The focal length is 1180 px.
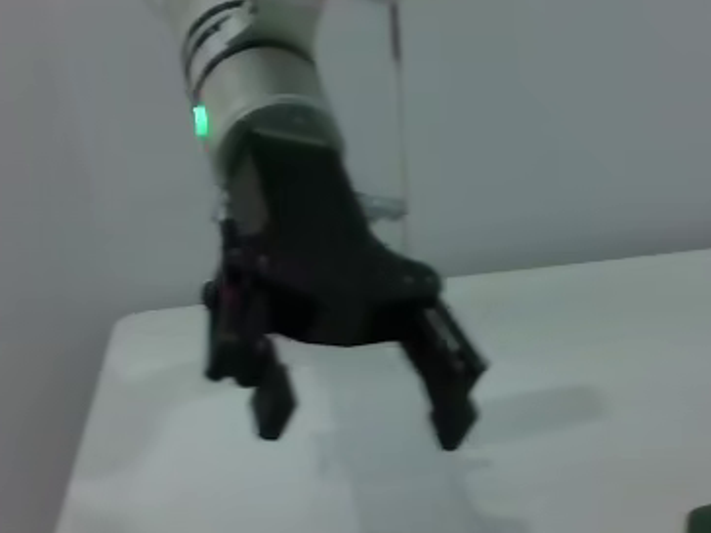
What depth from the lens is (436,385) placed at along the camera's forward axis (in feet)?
1.536

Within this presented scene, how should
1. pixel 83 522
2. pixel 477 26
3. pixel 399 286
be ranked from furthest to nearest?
1. pixel 477 26
2. pixel 83 522
3. pixel 399 286

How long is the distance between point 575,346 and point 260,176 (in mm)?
329

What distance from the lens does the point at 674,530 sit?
20.69 inches

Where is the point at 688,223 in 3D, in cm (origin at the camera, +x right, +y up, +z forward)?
(26.5, 3.4, 93.3)

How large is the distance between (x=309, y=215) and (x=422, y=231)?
0.438 m

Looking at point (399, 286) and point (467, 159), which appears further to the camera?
point (467, 159)

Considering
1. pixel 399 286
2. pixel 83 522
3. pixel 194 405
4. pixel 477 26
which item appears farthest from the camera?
pixel 477 26

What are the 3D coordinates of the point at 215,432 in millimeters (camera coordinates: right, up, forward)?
(-76, -90, 645)

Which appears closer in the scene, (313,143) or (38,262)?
(313,143)

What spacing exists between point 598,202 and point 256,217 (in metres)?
0.507

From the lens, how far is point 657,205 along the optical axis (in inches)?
36.34

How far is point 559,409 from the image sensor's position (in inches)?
25.61

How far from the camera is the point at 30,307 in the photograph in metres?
0.871

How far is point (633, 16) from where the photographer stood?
0.868m

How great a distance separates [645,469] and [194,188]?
0.410 m

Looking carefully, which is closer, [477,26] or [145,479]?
[145,479]

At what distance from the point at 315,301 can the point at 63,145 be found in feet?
1.455

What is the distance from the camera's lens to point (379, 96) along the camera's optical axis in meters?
0.856

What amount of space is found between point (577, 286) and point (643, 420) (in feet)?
0.742

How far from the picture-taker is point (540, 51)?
86.5cm

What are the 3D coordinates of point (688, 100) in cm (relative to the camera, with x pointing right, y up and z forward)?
(25.4, 12.7, 89.8)

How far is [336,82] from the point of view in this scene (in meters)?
0.846
